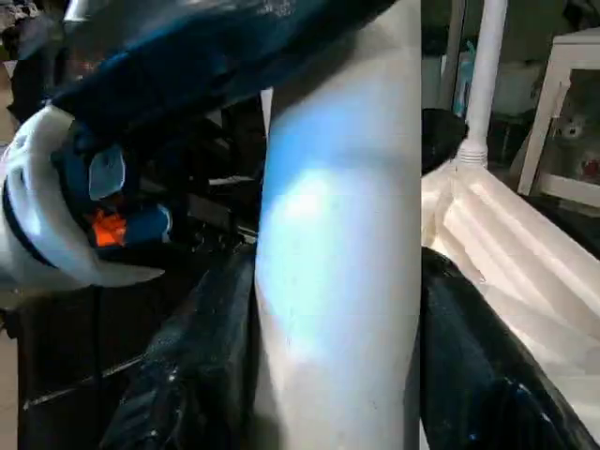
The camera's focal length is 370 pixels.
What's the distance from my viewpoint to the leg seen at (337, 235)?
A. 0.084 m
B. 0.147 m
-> A
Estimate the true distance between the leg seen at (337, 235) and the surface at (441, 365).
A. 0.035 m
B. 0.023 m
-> A
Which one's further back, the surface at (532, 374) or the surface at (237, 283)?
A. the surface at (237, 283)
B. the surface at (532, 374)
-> A
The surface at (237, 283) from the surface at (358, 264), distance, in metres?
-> 0.028 m
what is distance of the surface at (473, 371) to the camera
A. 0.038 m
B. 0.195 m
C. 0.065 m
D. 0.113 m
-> C
